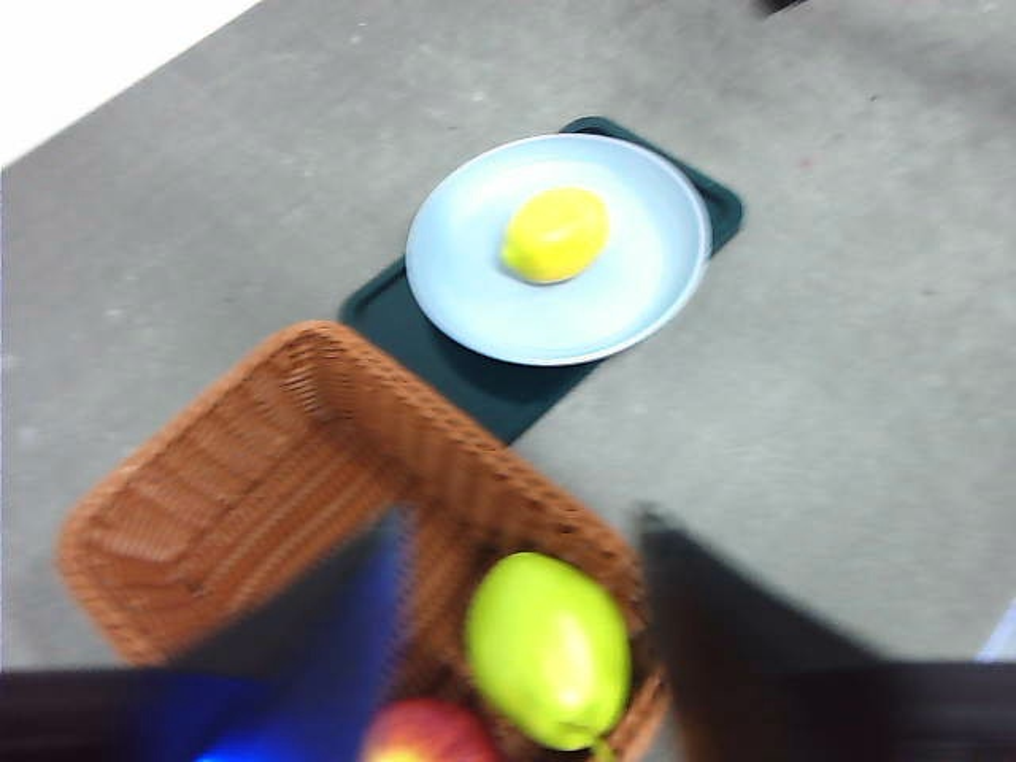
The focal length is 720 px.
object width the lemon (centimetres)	5.8
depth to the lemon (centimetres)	46.1
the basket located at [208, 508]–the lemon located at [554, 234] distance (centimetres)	27.0
